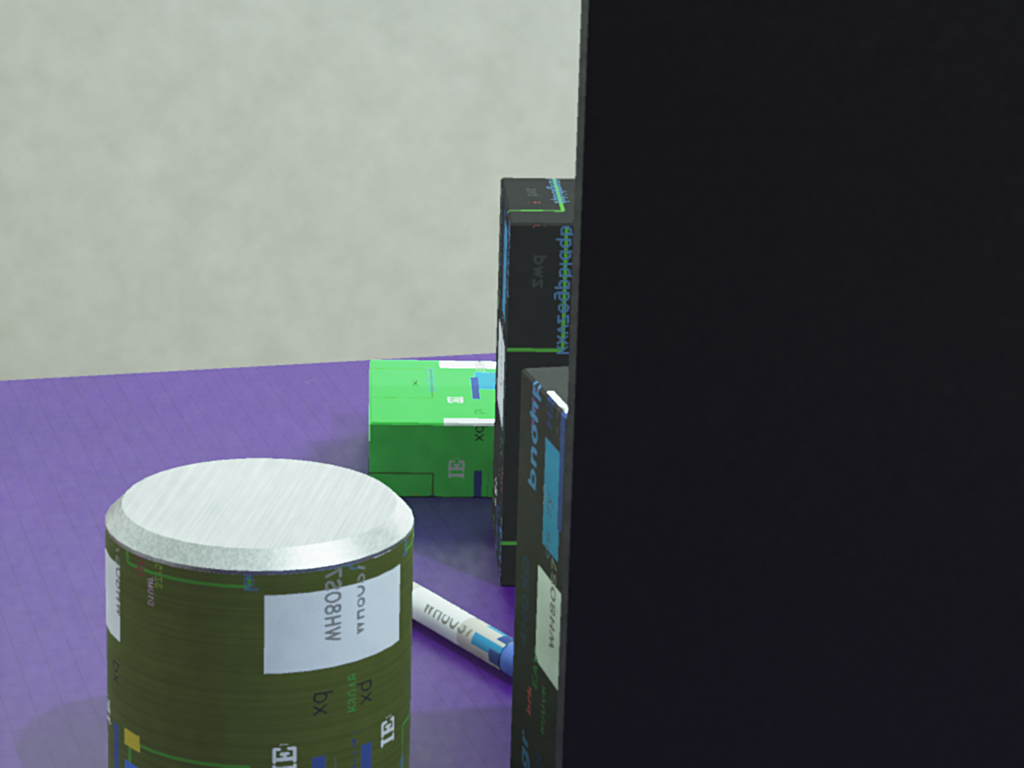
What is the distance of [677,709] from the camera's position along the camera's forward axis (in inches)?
19.47

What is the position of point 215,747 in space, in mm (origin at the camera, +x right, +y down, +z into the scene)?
(-69, 85, 683)

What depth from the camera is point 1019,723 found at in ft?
1.650

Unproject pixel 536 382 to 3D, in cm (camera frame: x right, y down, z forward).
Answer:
(0.6, 0.0, 76.2)

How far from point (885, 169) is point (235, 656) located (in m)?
0.258

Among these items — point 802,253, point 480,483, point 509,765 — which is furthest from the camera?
point 480,483

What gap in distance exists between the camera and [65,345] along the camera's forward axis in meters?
4.220

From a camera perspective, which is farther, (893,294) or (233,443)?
(233,443)

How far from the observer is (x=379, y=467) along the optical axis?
1043mm

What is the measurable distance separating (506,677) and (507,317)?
121mm

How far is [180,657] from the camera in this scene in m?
0.679

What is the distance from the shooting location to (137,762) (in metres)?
0.696

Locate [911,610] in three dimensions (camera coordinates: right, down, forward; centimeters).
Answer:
(6.7, 3.8, 49.4)

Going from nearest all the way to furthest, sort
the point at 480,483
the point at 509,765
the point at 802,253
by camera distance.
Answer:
the point at 802,253, the point at 509,765, the point at 480,483

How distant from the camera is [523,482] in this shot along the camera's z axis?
2.551ft

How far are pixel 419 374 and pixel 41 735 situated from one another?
11.63 inches

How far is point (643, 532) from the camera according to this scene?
485mm

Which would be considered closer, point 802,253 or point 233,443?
point 802,253

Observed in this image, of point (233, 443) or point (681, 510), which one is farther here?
point (233, 443)

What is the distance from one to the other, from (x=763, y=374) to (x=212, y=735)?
246 mm

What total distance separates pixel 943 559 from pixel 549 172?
3666 millimetres

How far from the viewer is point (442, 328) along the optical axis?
4210mm

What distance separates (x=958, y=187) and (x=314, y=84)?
3.672 meters
